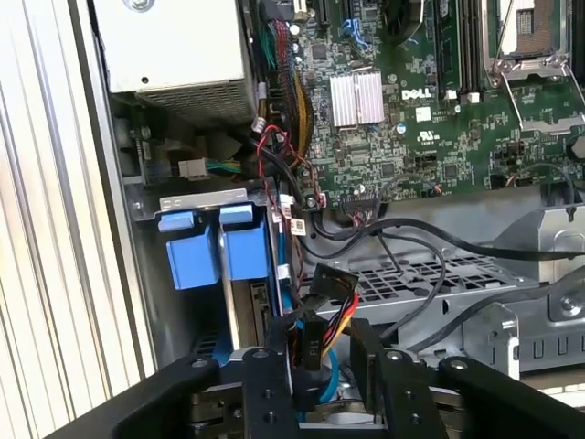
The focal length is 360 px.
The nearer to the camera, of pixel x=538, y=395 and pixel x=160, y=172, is pixel x=538, y=395.
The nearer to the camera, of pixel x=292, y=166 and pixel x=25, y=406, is pixel x=292, y=166.
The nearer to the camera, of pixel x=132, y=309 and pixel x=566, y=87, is pixel x=132, y=309.
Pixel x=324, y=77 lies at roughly 30.7cm from the camera.
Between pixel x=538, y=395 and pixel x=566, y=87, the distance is 34.0cm.
